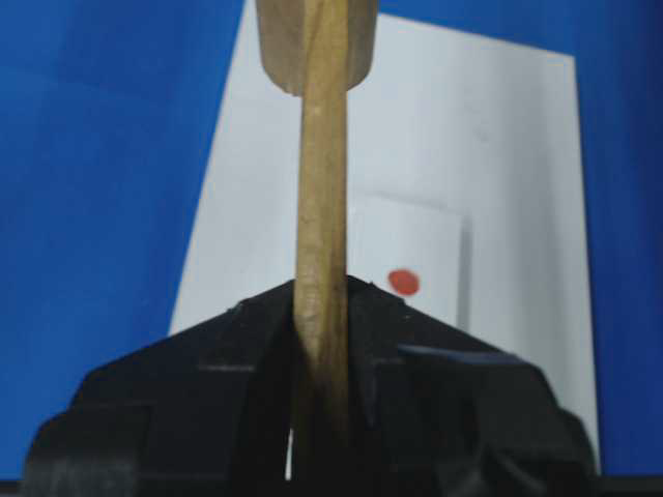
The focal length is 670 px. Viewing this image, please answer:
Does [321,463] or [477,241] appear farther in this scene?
[477,241]

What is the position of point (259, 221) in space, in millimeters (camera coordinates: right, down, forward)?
(-38, -21, 377)

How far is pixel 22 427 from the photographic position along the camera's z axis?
31.2 centimetres

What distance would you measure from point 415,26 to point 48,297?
11.68 inches

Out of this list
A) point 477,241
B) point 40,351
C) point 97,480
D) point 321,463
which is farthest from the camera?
point 477,241

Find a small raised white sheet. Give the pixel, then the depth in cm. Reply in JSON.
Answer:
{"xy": [414, 255], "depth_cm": 36.4}

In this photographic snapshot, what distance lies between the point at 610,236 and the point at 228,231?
23.3 cm

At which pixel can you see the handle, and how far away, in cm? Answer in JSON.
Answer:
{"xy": [320, 186], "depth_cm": 13.4}

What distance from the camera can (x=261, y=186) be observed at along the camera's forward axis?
387 mm

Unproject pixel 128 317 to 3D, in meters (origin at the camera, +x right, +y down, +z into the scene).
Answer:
(-0.100, 0.030, 0.341)

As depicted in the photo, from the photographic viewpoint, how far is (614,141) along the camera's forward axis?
0.45 meters

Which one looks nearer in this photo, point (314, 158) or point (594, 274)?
point (314, 158)

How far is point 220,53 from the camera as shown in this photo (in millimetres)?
424

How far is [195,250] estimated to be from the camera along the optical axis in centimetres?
36.3

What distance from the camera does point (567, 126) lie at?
0.44 m

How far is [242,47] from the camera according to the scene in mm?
429

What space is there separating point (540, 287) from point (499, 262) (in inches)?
1.06

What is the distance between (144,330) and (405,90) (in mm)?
226

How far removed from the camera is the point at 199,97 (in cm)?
40.7
